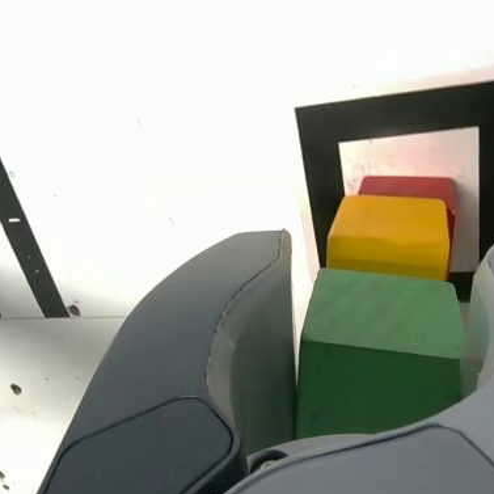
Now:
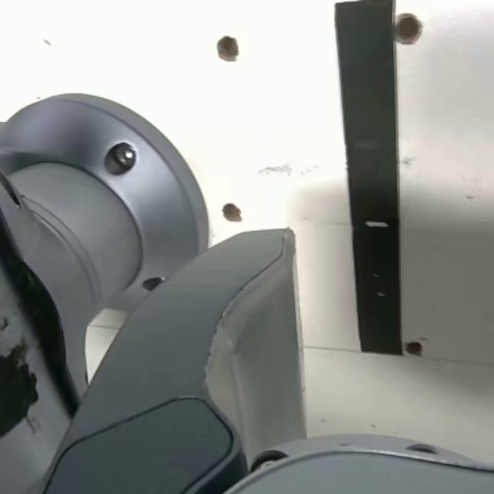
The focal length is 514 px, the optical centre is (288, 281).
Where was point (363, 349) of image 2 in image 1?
[45, 315]
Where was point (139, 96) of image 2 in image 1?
out of view
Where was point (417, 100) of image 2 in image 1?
[0, 134]
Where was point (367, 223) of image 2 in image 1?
[9, 220]
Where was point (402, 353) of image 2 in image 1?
[69, 315]
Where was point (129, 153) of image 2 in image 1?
out of view
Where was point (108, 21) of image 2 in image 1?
out of view
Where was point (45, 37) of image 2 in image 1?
out of view
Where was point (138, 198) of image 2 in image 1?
out of view
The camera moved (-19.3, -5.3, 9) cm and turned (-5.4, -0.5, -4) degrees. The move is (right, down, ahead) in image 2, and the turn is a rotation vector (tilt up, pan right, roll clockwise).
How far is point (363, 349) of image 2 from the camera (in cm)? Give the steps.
In image 1: (45, 315)
Lens distortion: small
Without the rotation = (45, 315) rotated by (5.4, 0.5, 4) degrees = (50, 250)
Disparity in x = 50 - 363 = -313 px
Pixels from centre = 50 - 288 = -238 px
Depth = (focal length * move right - pixels from centre * move ahead) / disparity = (514 * (-19.3) - (-238) * 9) / (-313) = (-9920.2 - (-2142)) / (-313) = -7778.2 / (-313) = 24.9 cm
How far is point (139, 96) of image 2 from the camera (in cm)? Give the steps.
In image 1: out of view, so can't triangulate
Depth by eye: about 20.6 cm
